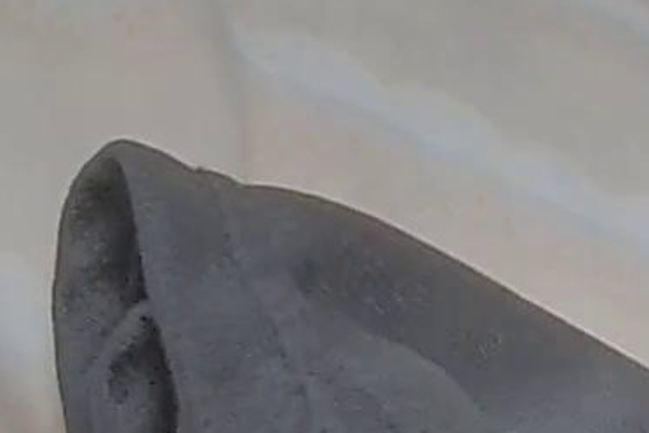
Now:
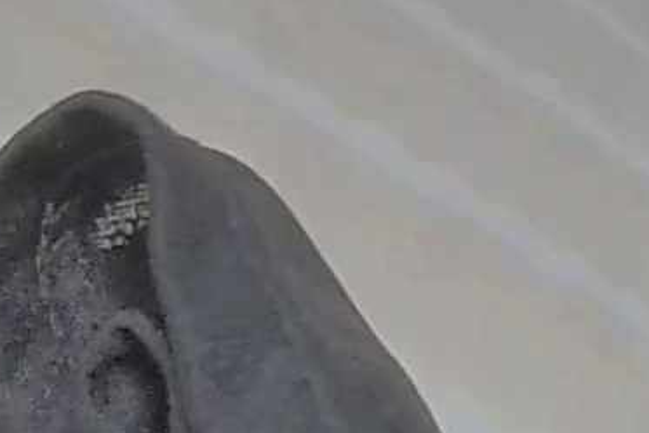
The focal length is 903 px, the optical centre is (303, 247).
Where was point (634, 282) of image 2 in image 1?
out of view
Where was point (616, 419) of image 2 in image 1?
out of view
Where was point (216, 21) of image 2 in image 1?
out of view
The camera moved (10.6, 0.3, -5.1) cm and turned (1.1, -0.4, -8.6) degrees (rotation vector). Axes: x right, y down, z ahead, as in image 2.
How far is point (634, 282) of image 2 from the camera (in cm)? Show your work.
Match in image 1: out of view, so can't triangulate
Estimated depth ≈ 33.0 cm
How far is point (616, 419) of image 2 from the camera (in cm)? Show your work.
Match in image 1: out of view, so can't triangulate
Estimated depth ≈ 29.3 cm
